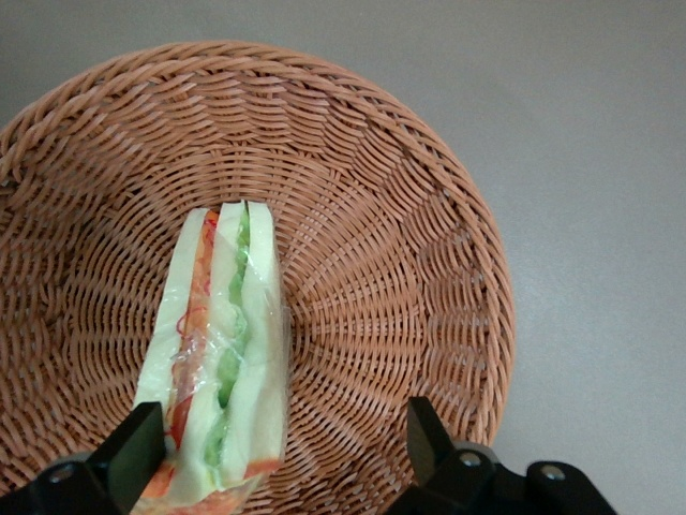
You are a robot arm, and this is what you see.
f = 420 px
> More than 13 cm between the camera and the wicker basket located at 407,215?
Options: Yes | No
Yes
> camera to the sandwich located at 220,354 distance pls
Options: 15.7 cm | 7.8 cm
15.7 cm
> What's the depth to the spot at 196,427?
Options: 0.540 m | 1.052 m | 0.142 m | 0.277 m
0.142 m
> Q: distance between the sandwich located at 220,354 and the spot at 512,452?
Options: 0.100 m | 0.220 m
0.220 m
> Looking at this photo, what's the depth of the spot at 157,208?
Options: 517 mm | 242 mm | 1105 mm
242 mm
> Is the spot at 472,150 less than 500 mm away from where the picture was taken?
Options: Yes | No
Yes
